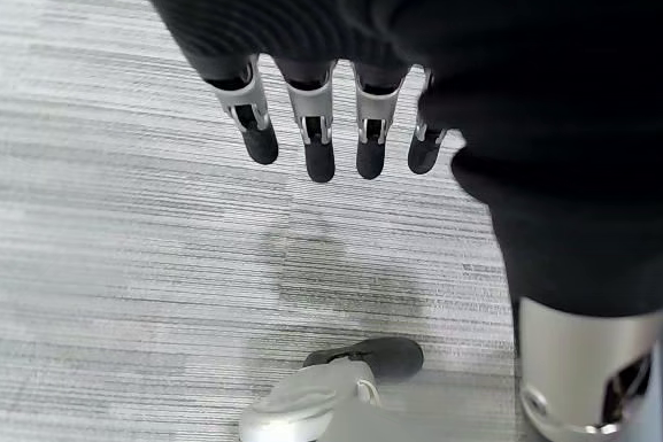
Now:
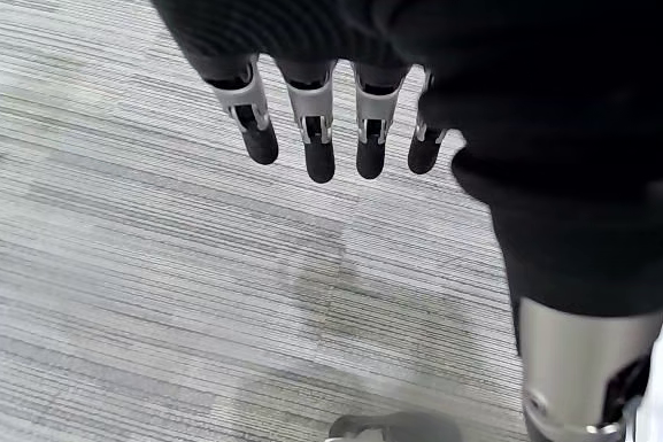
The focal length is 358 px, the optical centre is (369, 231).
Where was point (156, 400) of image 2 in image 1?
[128, 368]
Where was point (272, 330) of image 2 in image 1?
[233, 286]
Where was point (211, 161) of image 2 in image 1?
[137, 127]
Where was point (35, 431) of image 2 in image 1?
[11, 418]
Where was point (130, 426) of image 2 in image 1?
[107, 397]
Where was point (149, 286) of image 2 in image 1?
[96, 263]
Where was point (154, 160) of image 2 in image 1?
[74, 134]
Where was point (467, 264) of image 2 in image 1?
[412, 198]
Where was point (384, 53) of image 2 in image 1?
on the gripper
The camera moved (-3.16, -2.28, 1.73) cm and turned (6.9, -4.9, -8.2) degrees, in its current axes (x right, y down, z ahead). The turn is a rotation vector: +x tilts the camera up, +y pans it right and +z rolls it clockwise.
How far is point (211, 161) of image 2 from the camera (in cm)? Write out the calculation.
Same point in image 1: (137, 127)
Lens distortion: small
Without the rotation = (137, 127) rotated by (-6.9, 4.9, 8.2) degrees = (197, 149)
Shift in x = 197 - 211 = -14 px
Pixels from centre = 197 - 369 = -172 px
Depth = (focal length * move right - pixels from centre * move ahead) / shift = (358 * (-3.16) - (-172) * 1.73) / (-14) = (-1131.28 - (-297.56)) / (-14) = -833.72 / (-14) = 59.6 cm
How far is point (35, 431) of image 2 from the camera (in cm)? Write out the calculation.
Same point in image 1: (11, 418)
Lens distortion: small
Without the rotation = (11, 418) rotated by (-6.9, 4.9, 8.2) degrees = (24, 407)
Shift in y = 407 - 431 = -24 px
Pixels from centre = 407 - 231 = 176 px
Depth = (focal length * move down - pixels from centre * move ahead) / shift = (358 * (-2.28) - 176 * 1.73) / (-24) = (-816.24 - 304.48) / (-24) = -1120.72 / (-24) = 46.7 cm
